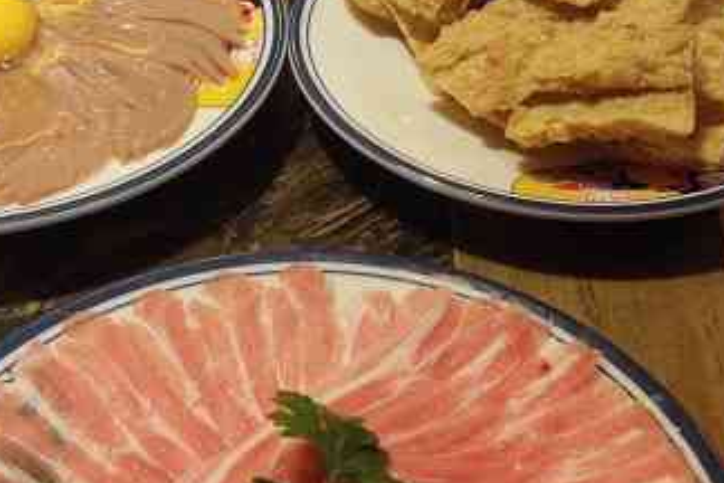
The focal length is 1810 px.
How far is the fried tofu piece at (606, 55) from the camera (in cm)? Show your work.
Edge pixels: (523, 65), (692, 53)
Physical size ≈ 6.4 cm
Size in the image = √((692 − 523)² + (65 − 53)²) = 169 px
Distance from the camera = focal length × physical size ÷ size in the image = 1810 × 6.4 ÷ 169 = 68.5 cm
